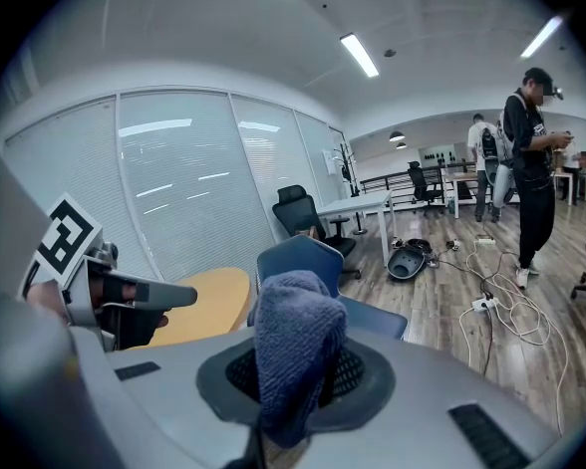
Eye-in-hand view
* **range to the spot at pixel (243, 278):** 61 centimeters
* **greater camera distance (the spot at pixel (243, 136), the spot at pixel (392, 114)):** The spot at pixel (392, 114)
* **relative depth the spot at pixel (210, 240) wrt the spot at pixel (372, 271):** -39 centimeters
